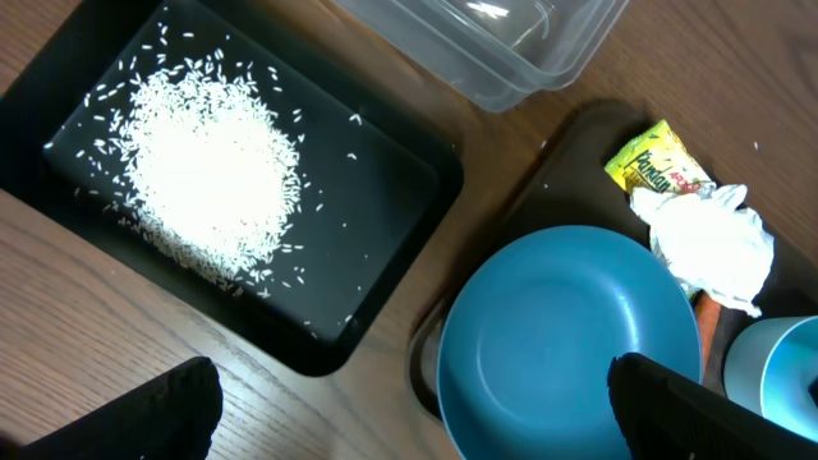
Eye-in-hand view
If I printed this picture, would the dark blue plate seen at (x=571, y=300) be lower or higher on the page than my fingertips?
higher
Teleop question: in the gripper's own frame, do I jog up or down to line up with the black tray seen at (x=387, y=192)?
down
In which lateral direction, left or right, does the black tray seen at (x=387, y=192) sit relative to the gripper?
left
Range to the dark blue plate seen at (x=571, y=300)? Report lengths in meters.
0.340
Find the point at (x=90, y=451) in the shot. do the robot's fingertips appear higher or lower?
higher
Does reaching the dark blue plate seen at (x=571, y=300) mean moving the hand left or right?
right
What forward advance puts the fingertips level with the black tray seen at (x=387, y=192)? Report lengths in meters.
0.235
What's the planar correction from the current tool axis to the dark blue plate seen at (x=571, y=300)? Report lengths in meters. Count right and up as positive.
[0.132, -0.128]
